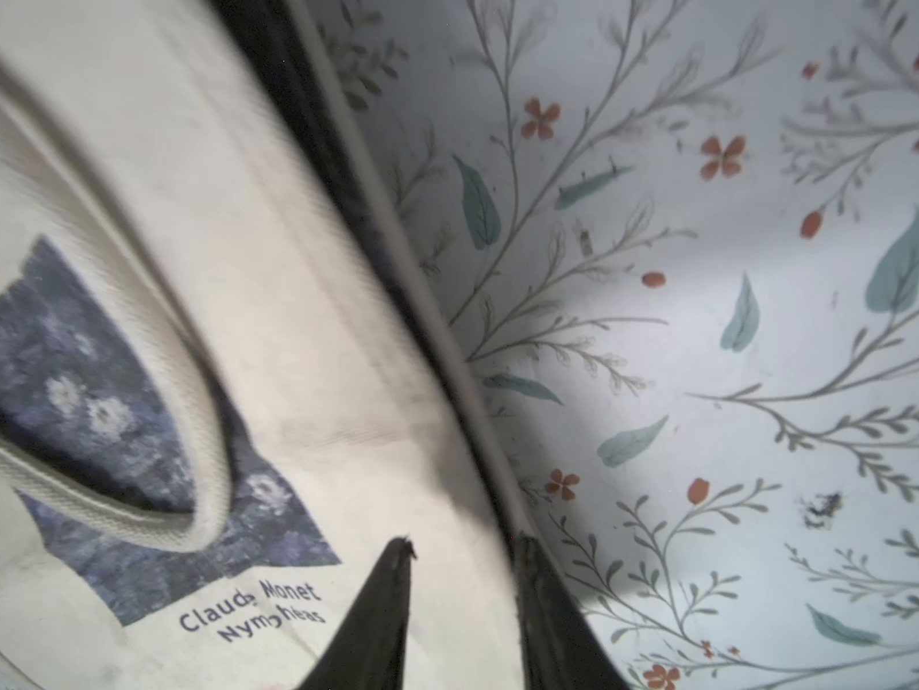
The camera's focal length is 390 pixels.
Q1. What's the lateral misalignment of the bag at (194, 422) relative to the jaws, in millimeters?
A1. My estimate is 90 millimeters to the left.

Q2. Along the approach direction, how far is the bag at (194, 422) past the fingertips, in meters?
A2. About 0.038 meters, forward only.

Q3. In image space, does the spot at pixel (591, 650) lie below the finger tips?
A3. Yes.

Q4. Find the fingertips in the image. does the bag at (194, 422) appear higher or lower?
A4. The bag at (194, 422) is higher in the image.

